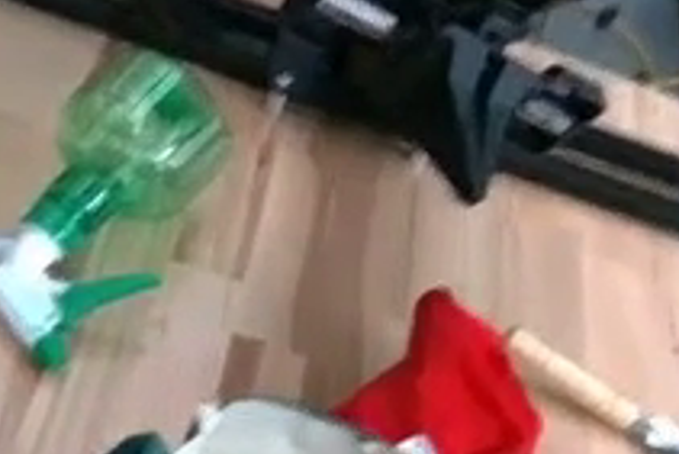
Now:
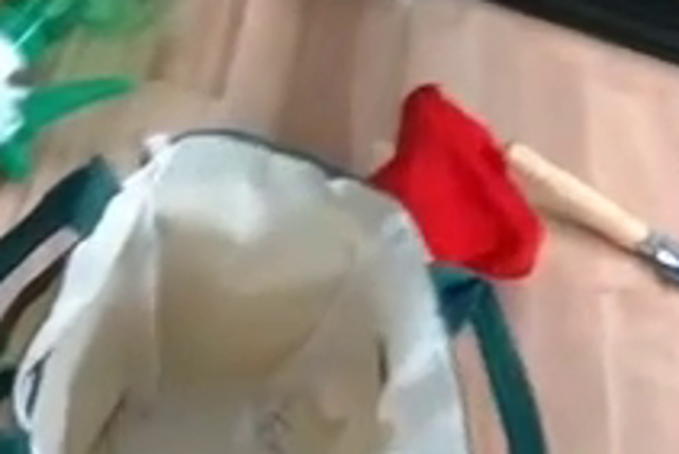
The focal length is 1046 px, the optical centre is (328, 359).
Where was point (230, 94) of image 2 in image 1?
[250, 274]
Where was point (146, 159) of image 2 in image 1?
[195, 427]
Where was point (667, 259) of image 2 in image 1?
[656, 441]
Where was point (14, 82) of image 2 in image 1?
[52, 273]
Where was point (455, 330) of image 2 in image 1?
out of view
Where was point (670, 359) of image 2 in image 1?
out of view
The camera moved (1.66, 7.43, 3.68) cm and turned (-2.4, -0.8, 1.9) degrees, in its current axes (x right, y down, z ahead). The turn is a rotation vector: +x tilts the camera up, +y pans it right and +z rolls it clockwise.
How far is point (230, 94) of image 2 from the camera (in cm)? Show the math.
Match in image 1: (250, 274)
Lens distortion: small
Corrected for the turn = (250, 274) rotated by (2.4, 0.8, -1.9) degrees = (261, 232)
Parallax in y = 232 − 94 = 138 px
Pixels from centre = 232 − 359 = -127 px
Depth = (focal length × move down − pixels from centre × move ahead) ÷ parallax = (1046 × 7.43 − (-127) × 3.68) ÷ 138 = (7771.78 − (-467.36)) ÷ 138 = 8239.14 ÷ 138 = 59.7 cm
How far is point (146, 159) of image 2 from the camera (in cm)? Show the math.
Match in image 1: (195, 427)
Lens distortion: small
Corrected for the turn = (195, 427) rotated by (2.4, 0.8, -1.9) degrees = (212, 387)
Parallax in y = 387 − 159 = 228 px
Pixels from centre = 387 − 359 = 28 px
Depth = (focal length × move down − pixels from centre × move ahead) ÷ parallax = (1046 × 7.43 − 28 × 3.68) ÷ 228 = (7771.78 − 103.04) ÷ 228 = 7668.74 ÷ 228 = 33.6 cm
